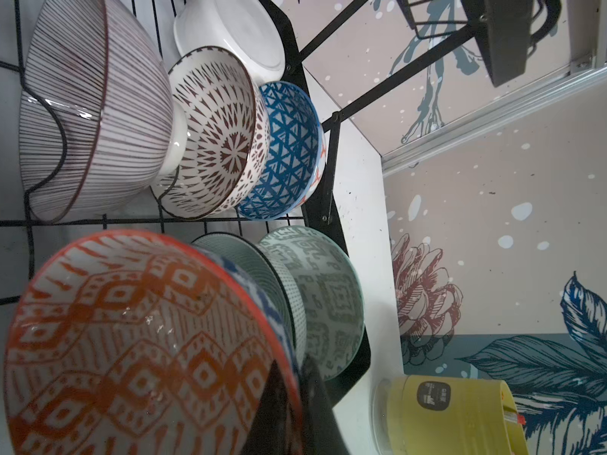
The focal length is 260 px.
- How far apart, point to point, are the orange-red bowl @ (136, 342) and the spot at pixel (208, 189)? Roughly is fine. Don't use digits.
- thirteen centimetres
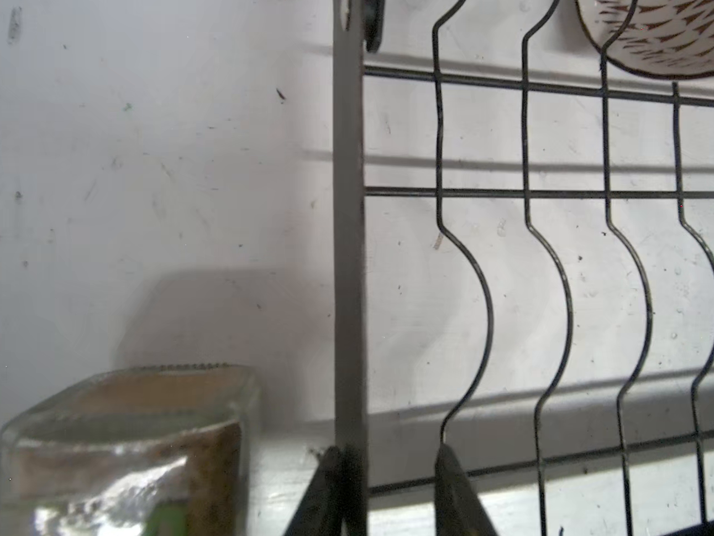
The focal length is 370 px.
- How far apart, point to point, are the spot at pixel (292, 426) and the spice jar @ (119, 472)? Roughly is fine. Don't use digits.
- six centimetres
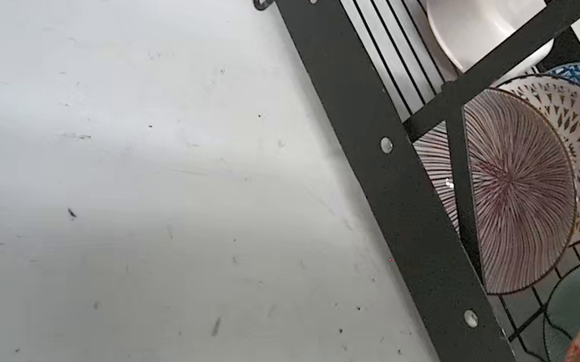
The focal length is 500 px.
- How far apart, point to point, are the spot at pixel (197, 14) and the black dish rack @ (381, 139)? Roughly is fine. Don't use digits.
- fourteen centimetres
